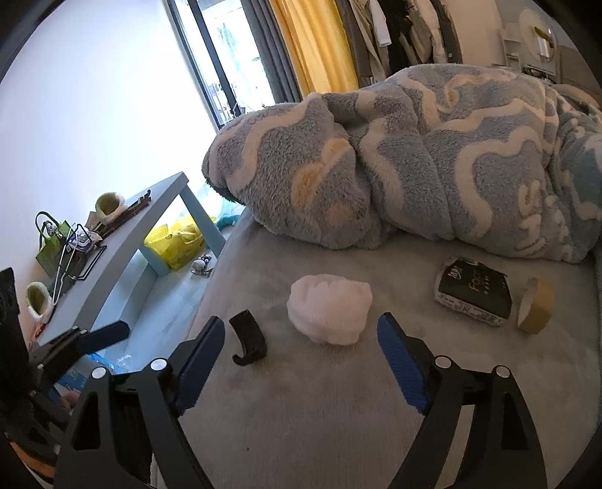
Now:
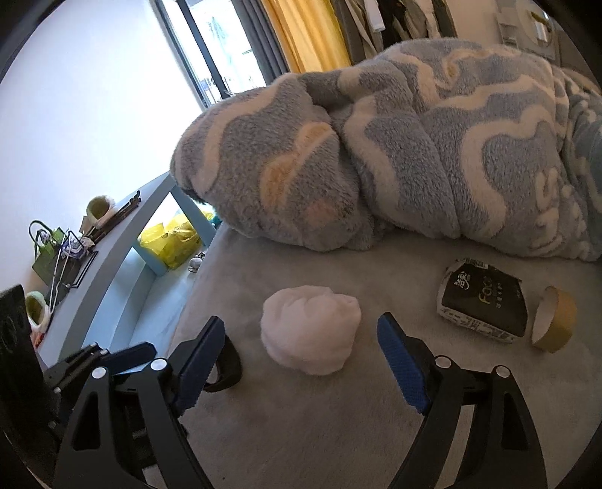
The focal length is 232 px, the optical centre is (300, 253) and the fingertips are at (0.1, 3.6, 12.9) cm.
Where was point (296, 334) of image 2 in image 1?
[320, 309]
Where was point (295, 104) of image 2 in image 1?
[322, 122]
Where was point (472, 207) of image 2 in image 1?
[463, 212]
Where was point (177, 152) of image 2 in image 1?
[212, 153]
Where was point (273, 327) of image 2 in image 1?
[300, 305]
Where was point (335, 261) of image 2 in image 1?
[347, 257]
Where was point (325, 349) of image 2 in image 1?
[345, 321]
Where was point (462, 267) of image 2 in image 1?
[455, 263]
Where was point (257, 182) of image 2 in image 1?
[289, 184]
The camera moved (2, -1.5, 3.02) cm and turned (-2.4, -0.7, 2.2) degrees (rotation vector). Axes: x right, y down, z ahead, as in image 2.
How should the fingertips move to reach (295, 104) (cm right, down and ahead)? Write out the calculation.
In image 1: (322, 122)
Lens distortion: too large to triangulate
Depth by eye ≈ 14.0 cm
Right of the camera ≈ -0.3 cm
Down from the camera ≈ -10.6 cm
From the fingertips = (right, down, depth) − fingertips = (-0.3, -10.6, 14.0) − (0.1, 3.6, 12.9) = (-0.4, -14.2, 1.1) cm
Would closing now pinch that exact spot? no
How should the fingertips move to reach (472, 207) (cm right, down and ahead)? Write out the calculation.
In image 1: (463, 212)
Lens distortion: too large to triangulate
Depth by eye ≈ 12.5 cm
Right of the camera ≈ 11.9 cm
Down from the camera ≈ -3.2 cm
From the fingertips = (right, down, depth) − fingertips = (11.9, -3.2, 12.5) − (0.1, 3.6, 12.9) = (11.8, -6.8, -0.4) cm
Would closing now pinch that exact spot? no
